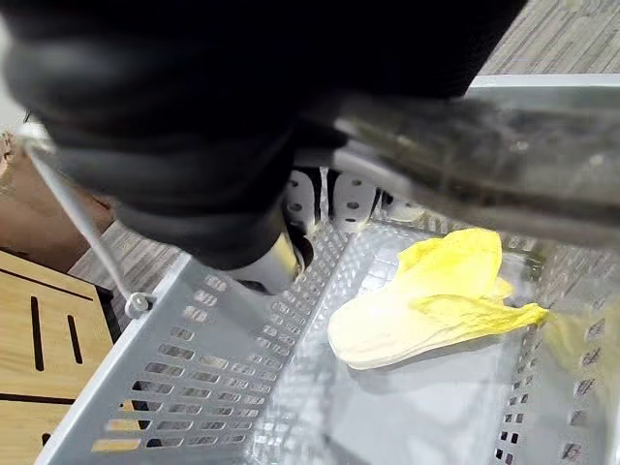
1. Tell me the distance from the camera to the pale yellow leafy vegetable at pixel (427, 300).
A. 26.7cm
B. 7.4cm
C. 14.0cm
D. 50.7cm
A
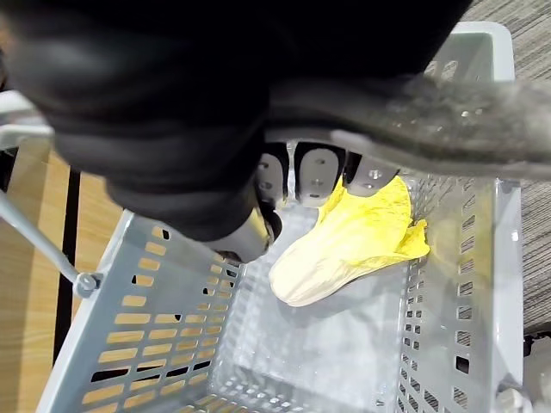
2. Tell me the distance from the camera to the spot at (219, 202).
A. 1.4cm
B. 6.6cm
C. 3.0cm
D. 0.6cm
B
